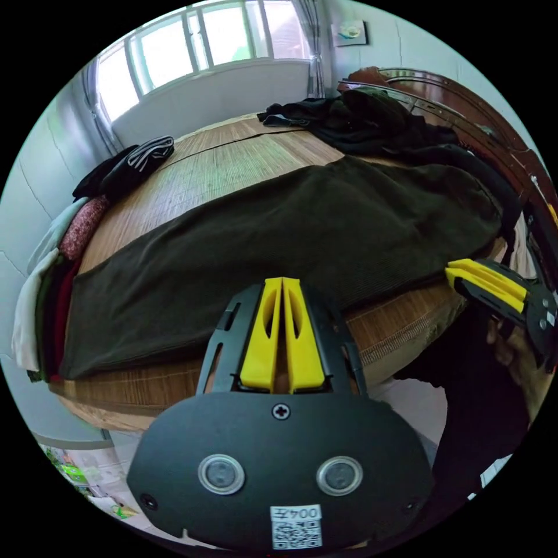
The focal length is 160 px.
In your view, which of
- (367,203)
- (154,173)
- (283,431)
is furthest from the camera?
(154,173)

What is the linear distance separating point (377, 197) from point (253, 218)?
0.215m

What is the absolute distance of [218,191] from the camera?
31.8 cm

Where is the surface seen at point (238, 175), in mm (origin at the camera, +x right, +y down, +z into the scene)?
(-107, -272, 346)

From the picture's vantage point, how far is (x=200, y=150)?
0.516 metres

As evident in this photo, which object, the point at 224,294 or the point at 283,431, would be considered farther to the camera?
the point at 224,294

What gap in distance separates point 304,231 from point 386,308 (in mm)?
144

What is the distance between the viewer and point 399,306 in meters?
0.168

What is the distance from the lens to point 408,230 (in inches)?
7.50

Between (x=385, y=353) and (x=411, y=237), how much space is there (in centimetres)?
16.4

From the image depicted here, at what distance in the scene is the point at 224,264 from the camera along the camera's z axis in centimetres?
20.5

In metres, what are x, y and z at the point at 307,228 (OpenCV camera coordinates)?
(0.036, -0.078, 0.215)

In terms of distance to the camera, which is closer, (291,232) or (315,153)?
(291,232)

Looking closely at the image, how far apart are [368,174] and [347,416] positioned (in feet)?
1.249

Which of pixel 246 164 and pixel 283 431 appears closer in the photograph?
pixel 283 431

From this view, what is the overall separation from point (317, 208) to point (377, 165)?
0.240 meters

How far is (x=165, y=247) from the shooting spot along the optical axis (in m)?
0.233

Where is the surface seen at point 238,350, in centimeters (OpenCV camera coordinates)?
(-2.0, 3.1, 7.2)

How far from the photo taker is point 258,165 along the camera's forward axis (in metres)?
0.361

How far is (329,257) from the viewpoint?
19.1 centimetres

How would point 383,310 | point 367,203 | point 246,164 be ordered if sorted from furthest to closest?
point 246,164, point 367,203, point 383,310

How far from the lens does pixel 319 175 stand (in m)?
0.271

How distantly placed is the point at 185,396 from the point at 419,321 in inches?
11.51
